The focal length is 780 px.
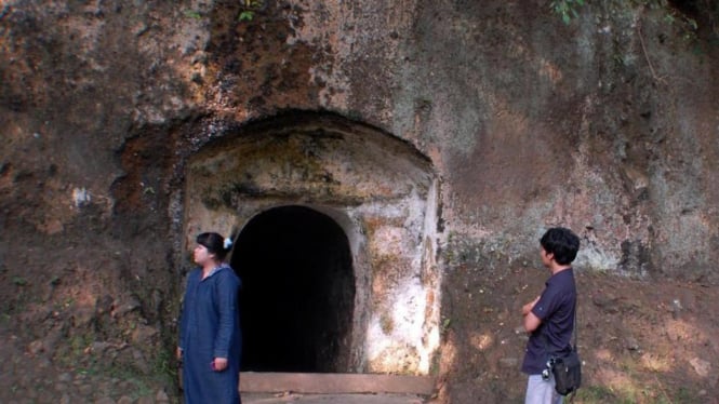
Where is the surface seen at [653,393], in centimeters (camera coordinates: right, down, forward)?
(208, 136, 552)

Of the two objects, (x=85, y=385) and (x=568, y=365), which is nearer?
(x=568, y=365)

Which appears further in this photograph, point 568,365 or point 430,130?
point 430,130

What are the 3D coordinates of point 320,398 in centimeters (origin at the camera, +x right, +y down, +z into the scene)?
(-28, 142, 564)

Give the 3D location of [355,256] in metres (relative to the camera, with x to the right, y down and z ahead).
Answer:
(-0.04, 0.49, 7.07)

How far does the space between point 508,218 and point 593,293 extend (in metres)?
0.86

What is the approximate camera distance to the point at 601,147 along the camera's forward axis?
6.38 meters

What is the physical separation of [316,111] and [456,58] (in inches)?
47.2

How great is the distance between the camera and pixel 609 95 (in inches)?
253

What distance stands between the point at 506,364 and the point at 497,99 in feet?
6.77

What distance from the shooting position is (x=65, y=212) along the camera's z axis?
5.32 metres

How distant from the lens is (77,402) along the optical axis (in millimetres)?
4617

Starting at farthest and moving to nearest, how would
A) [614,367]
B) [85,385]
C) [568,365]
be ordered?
1. [614,367]
2. [85,385]
3. [568,365]

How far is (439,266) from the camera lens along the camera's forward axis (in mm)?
6090

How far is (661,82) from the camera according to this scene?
6582mm

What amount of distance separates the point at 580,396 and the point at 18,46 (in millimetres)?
4539

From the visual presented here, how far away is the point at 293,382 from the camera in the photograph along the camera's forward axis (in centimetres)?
571

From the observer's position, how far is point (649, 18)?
21.8ft

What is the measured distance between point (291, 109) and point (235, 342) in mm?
2060

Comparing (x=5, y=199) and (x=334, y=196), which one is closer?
(x=5, y=199)

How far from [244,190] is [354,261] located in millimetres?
1354

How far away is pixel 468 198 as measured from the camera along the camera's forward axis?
6098 millimetres

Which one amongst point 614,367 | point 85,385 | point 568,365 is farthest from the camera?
point 614,367
